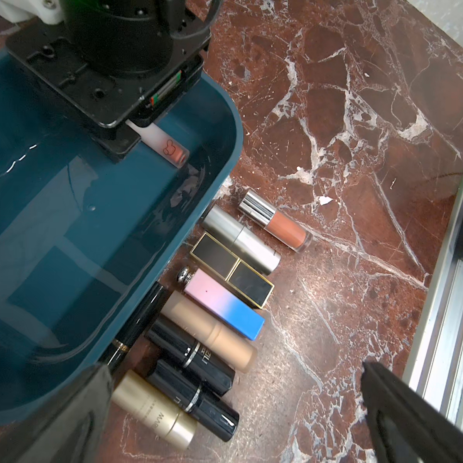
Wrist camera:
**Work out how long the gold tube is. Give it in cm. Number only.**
6.4

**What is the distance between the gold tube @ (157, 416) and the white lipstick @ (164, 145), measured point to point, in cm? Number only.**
20.5

